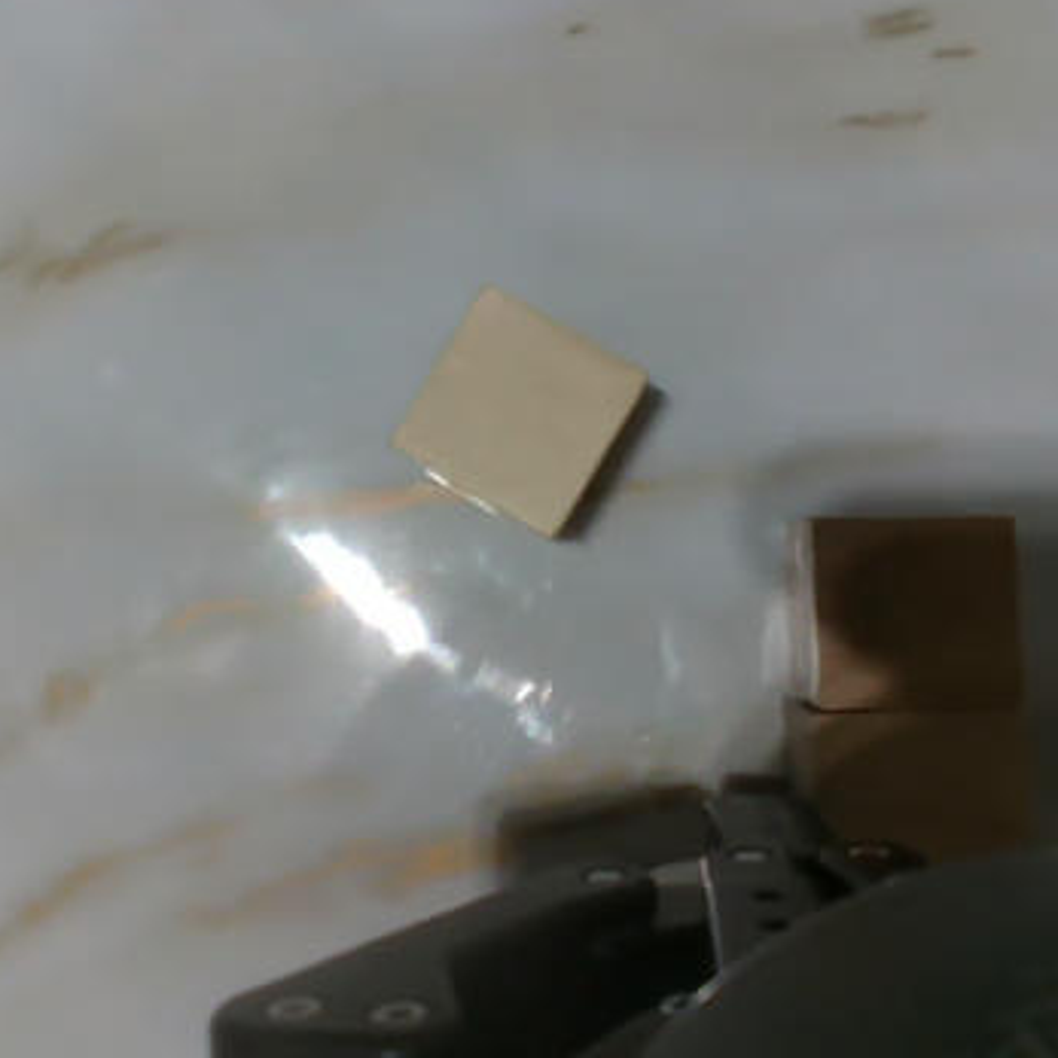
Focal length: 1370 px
In this image, is the lone block at (522, 413) narrower than 0.018 metres? Write 1 for yes and 0 for no.
0
How far from the camera would you say the lone block at (522, 413) is?
0.210 metres from the camera.
